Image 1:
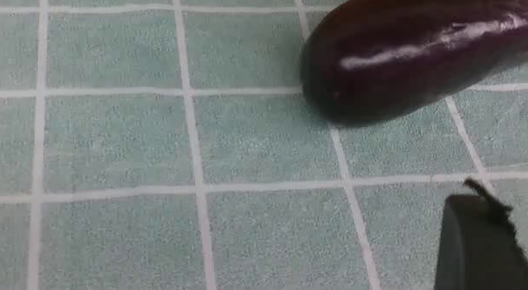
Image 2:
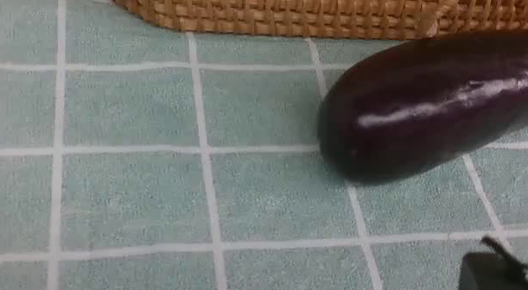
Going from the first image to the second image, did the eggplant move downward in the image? yes
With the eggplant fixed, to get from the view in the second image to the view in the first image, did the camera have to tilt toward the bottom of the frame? yes
